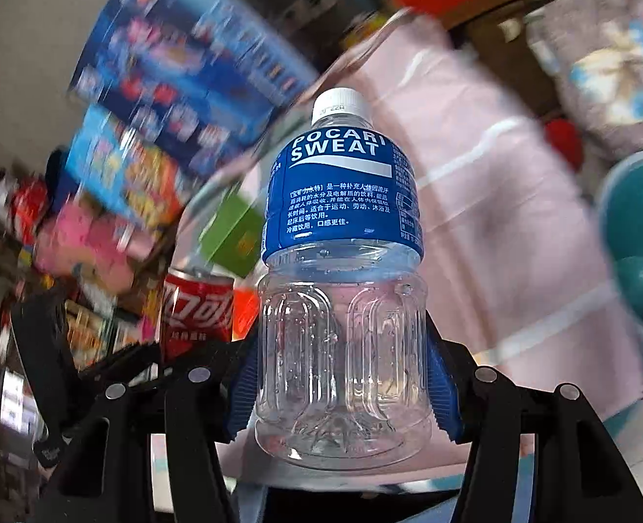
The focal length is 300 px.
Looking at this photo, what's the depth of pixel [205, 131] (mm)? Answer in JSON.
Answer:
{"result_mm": 619}
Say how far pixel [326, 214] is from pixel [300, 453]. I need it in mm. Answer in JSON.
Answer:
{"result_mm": 79}
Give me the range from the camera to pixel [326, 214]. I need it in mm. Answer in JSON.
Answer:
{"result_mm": 94}
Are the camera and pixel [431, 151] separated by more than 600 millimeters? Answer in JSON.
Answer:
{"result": false}
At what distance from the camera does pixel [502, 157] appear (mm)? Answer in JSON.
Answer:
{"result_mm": 251}
